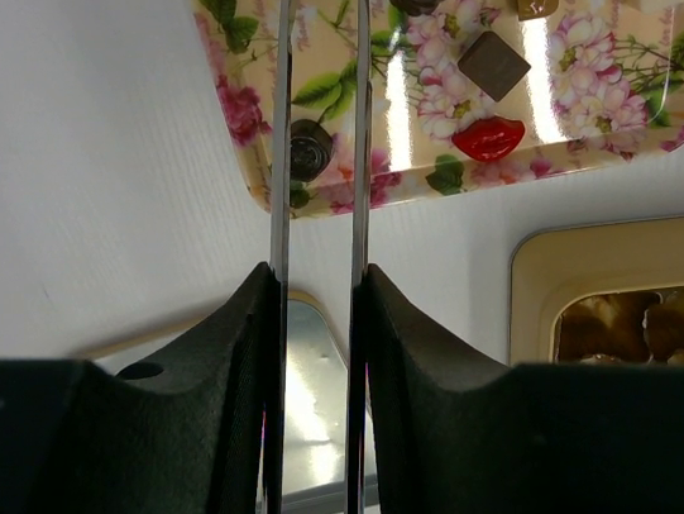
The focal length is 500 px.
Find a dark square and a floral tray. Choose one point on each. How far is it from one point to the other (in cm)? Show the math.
Dark square: pixel (492, 63), depth ≈ 20.7 cm
Floral tray: pixel (615, 89), depth ≈ 22.8 cm
Gap in the image plane ≈ 6.4 cm
Depth gap = 22.8 - 20.7 = 2.1 cm
Distance = sqrt(gap in the image plane^2 + depth gap^2) = sqrt(6.4^2 + 2.1^2) = 6.7 cm
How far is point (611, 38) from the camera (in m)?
0.218
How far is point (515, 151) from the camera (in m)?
0.242
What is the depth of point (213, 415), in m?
0.055
